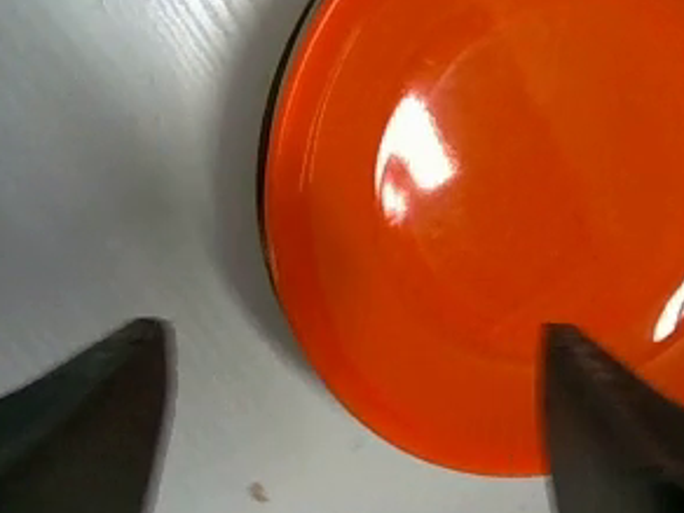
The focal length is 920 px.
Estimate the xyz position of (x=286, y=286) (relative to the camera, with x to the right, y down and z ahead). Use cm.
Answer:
(-1.2, 0.7, 20.1)

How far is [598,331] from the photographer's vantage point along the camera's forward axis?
0.799 feet

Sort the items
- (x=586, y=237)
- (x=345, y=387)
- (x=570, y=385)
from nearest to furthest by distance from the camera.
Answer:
(x=570, y=385) → (x=345, y=387) → (x=586, y=237)

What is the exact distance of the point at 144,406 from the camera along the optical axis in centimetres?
13.6

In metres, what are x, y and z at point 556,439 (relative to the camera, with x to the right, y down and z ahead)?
(0.031, 0.026, 0.130)

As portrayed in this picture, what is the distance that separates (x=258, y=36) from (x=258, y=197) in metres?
0.036

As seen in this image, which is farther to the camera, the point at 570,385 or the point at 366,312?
the point at 366,312

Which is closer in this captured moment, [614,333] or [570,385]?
[570,385]

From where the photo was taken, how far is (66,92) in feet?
0.647

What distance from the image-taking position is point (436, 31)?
20.6 centimetres

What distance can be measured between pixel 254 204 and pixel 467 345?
64 millimetres

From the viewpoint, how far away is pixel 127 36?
197 millimetres

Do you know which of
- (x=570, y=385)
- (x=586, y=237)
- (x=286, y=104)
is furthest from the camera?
(x=586, y=237)

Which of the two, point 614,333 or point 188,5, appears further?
point 614,333

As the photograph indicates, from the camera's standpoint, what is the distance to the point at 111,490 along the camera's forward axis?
121mm

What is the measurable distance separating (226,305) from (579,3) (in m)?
0.111

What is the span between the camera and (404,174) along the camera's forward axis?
0.706 feet

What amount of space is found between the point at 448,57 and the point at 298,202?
49 millimetres

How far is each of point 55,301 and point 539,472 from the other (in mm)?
125

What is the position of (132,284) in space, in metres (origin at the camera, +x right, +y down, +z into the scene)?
(-0.048, 0.006, 0.214)

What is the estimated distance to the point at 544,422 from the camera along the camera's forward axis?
5.52 inches

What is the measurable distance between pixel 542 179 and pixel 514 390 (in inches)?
2.16

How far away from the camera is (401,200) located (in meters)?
0.217
